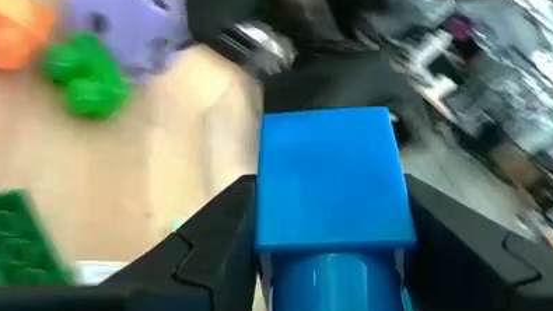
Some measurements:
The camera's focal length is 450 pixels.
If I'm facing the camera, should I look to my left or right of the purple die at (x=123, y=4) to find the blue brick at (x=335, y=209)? left
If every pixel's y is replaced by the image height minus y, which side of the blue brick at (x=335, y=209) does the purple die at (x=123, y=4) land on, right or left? left
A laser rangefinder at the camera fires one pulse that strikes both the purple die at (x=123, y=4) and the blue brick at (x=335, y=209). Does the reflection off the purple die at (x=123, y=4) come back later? yes
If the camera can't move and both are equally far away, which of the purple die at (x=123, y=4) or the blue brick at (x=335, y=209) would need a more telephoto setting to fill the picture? the blue brick
